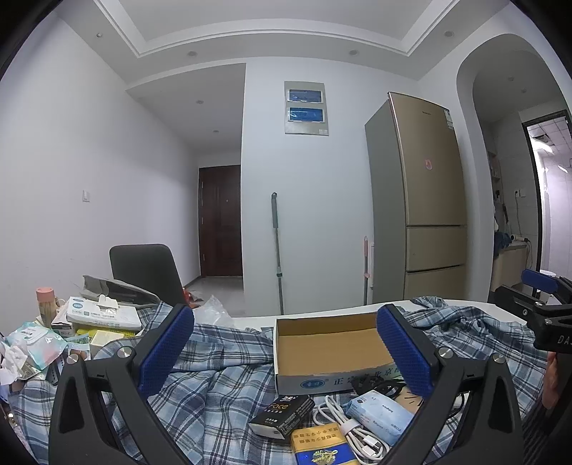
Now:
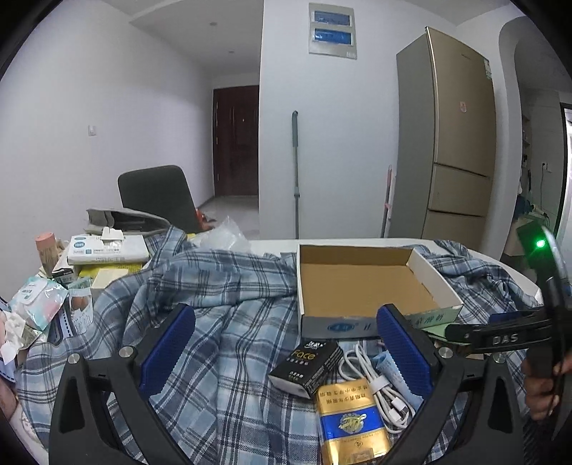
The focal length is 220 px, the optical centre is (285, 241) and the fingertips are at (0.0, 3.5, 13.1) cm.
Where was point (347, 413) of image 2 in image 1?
[319, 450]
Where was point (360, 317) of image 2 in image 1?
[330, 373]
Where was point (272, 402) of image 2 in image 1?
[252, 445]
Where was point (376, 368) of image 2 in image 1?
[346, 413]
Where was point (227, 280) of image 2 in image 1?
[212, 349]
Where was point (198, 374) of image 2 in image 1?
[186, 421]
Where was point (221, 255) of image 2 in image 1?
[206, 328]
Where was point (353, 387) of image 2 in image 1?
[324, 429]
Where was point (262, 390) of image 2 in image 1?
[243, 435]
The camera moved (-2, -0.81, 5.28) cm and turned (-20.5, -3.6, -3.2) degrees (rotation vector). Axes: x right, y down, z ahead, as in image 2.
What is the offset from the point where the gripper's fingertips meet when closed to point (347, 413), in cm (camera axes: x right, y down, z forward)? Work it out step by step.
In image 1: (319, 450)
Lens distortion: too large to triangulate
Depth by eye ≈ 14.0 cm
Right of the camera ≈ 5.2 cm
Down from the camera ≈ 14.7 cm
Offset = (right, down, depth) - fingertips = (5.2, 14.7, 14.0) - (0.0, 3.5, 13.1) = (5.2, 11.2, 0.9) cm
Is that point where the fingertips would close? no
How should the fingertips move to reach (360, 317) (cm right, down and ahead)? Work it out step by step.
In image 1: (330, 373)
Lens distortion: too large to triangulate
Depth by eye ≈ 23.0 cm
Right of the camera ≈ 8.5 cm
Down from the camera ≈ 8.6 cm
Offset = (right, down, depth) - fingertips = (8.5, 8.6, 23.0) - (0.0, 3.5, 13.1) = (8.5, 5.1, 9.9) cm
Is that point where the fingertips would close? no
